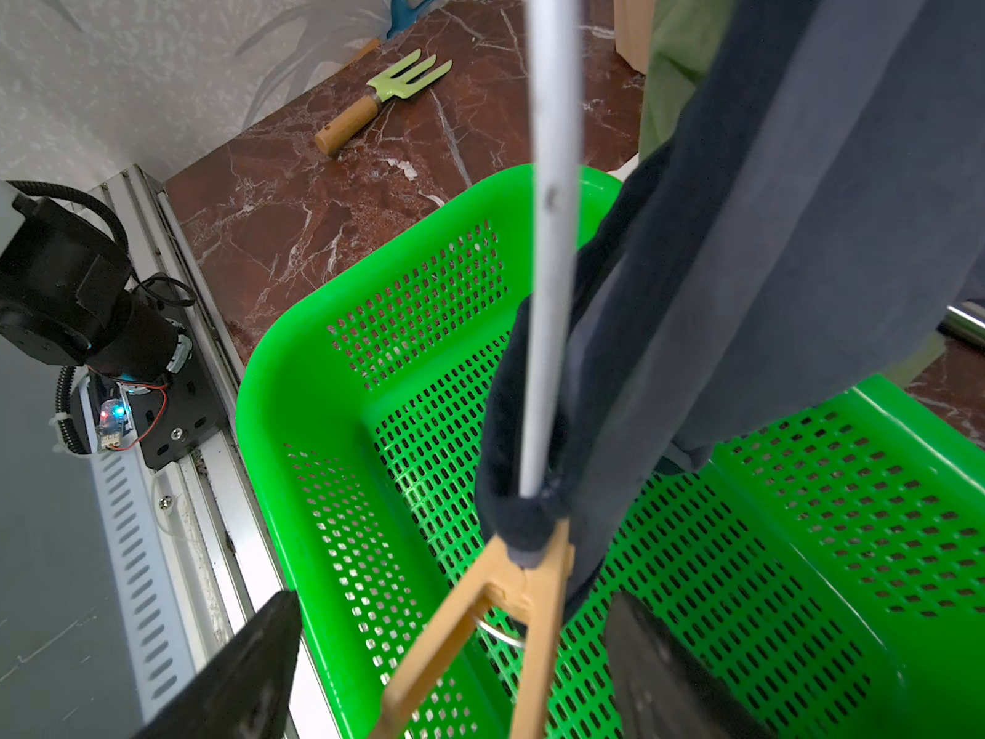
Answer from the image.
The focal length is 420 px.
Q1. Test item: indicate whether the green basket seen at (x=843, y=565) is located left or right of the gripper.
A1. right

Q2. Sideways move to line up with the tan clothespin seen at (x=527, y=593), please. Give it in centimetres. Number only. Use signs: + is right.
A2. 1.6

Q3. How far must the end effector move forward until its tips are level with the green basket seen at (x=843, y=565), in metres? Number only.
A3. 0.094

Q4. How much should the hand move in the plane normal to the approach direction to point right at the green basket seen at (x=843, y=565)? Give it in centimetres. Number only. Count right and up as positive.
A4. 20.8, -9.6

